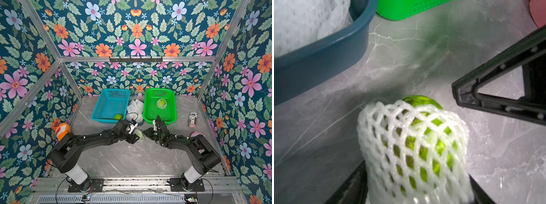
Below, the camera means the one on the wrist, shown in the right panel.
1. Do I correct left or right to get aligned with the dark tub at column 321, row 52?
Left.
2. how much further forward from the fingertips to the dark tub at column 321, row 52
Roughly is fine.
Roughly 2 centimeters.
